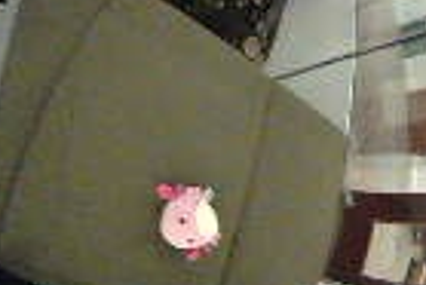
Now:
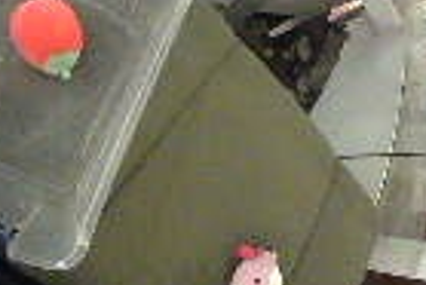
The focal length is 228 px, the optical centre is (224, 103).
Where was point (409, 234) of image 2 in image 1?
[389, 150]
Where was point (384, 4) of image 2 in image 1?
out of view
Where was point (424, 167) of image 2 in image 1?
[392, 82]
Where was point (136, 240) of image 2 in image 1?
[52, 200]
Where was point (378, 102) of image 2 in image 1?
[333, 28]
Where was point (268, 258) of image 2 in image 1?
[191, 196]
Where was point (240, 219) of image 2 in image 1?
[159, 160]
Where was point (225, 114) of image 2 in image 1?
[116, 56]
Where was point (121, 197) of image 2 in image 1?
[27, 160]
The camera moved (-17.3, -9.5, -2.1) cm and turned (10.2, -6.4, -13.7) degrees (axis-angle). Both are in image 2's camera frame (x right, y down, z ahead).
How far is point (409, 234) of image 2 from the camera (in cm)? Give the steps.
Same point in image 1: (389, 150)
Lens distortion: too large to triangulate
Depth ≈ 148.2 cm
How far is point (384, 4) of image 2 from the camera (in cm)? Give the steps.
Same point in image 1: out of view, so can't triangulate
Depth ≈ 403.7 cm
